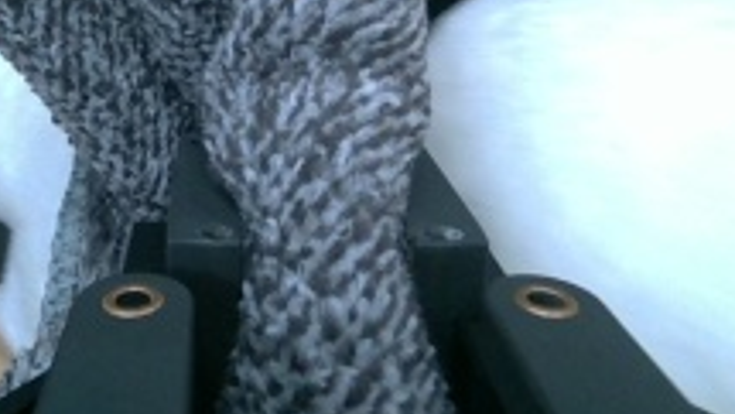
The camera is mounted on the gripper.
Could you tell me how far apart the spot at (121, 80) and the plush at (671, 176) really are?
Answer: 79 mm
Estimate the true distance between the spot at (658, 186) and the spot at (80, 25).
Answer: 82 mm
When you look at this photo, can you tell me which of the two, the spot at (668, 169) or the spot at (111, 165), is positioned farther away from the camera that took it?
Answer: the spot at (668, 169)
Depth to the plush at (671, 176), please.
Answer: 115 mm
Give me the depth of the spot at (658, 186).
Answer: 113 mm
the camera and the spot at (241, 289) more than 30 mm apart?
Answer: yes
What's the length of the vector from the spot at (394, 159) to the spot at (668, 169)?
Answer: 53 mm
